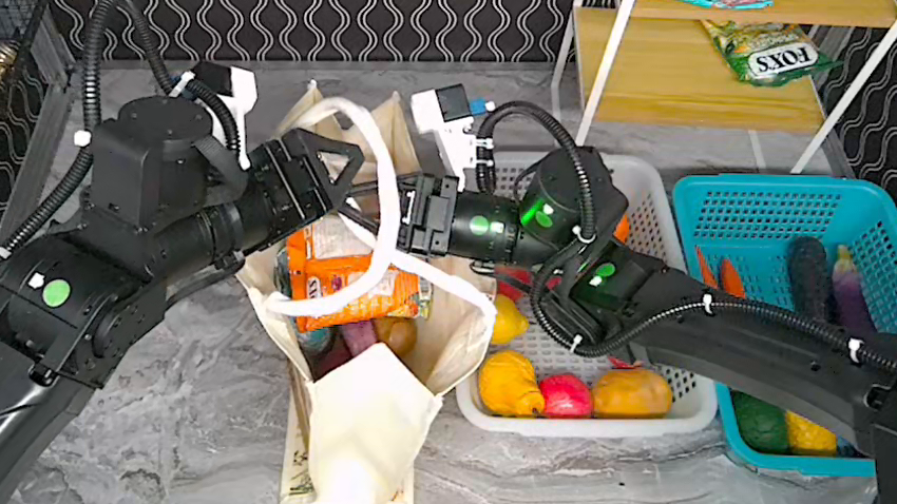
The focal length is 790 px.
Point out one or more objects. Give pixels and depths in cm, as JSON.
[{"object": "brown potato", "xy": [400, 332], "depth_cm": 85.6}, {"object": "teal plastic vegetable basket", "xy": [736, 233], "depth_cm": 101.1}, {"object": "white wooden two-tier shelf", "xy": [731, 69], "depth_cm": 99.3}, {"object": "red apple front", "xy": [565, 395], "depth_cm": 83.2}, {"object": "orange carrot", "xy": [729, 279], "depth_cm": 98.0}, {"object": "purple eggplant", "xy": [846, 277], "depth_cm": 95.7}]
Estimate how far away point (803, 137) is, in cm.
95.0
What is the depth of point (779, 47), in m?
0.987
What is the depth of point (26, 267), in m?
0.451
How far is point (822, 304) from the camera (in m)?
0.942
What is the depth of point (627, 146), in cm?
113.4
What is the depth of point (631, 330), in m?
0.579
